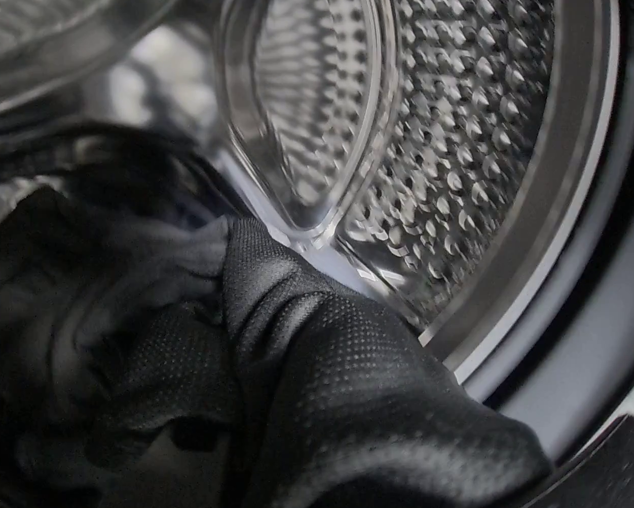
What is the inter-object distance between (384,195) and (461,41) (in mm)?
179

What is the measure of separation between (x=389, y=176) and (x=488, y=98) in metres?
0.135

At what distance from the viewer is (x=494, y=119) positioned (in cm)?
19.2

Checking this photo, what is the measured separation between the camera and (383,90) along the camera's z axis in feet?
0.890

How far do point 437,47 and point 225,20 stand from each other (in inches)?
7.79

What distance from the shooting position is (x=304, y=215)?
0.317 metres

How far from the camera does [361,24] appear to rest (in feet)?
0.761

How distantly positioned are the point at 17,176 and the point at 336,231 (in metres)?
0.346

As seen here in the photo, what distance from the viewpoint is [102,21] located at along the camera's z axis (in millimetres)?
86

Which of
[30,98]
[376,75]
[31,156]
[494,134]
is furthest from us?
[376,75]

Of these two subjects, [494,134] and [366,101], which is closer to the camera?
[494,134]

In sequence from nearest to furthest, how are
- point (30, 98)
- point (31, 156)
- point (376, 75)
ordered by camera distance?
point (30, 98)
point (31, 156)
point (376, 75)

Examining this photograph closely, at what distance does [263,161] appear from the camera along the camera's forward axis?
23.4 centimetres

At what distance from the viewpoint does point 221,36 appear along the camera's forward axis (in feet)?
0.434

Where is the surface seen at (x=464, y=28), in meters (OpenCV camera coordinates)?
(0.140, -0.184, 0.166)

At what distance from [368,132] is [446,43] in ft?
0.444

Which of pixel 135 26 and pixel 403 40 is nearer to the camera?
pixel 135 26

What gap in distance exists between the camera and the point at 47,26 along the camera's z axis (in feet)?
0.221

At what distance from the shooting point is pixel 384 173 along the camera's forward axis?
0.302m

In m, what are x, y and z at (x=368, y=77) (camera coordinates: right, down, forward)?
(0.070, -0.204, 0.272)

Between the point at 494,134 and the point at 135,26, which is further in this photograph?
the point at 494,134

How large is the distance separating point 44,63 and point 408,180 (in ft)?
1.108

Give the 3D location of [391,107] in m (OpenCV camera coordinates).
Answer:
(0.093, -0.165, 0.275)
